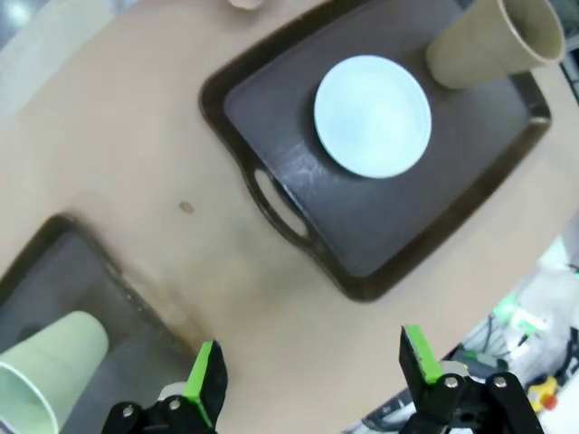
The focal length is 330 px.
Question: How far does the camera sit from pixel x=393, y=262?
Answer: 355mm

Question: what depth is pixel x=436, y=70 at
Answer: 323mm

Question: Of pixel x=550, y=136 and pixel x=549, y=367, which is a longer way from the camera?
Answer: pixel x=549, y=367

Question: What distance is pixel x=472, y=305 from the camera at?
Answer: 387mm

